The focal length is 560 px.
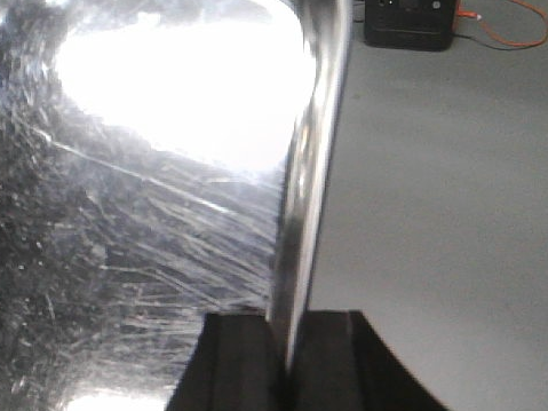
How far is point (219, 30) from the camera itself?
6.98 inches

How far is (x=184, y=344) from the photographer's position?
184mm

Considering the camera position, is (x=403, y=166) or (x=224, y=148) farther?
(x=403, y=166)

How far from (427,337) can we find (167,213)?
4.097 ft

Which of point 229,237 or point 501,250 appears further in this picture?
point 501,250

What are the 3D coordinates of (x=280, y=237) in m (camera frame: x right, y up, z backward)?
(0.002, -0.010, -0.169)

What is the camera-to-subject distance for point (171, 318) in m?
0.18

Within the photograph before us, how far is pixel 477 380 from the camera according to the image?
1.17 metres

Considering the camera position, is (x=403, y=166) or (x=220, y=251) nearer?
(x=220, y=251)

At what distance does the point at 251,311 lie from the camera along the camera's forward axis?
0.560 ft

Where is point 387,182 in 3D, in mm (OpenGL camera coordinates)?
(349, 71, -1738)

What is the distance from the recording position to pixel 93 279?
7.35 inches

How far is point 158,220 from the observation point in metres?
0.18

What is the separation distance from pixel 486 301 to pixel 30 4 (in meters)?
1.33

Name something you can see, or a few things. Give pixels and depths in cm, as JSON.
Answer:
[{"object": "tray", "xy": [81, 228], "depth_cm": 18.6}]

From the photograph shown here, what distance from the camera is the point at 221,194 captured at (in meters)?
0.17

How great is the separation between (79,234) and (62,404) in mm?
57

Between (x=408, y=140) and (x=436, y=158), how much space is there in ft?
0.48
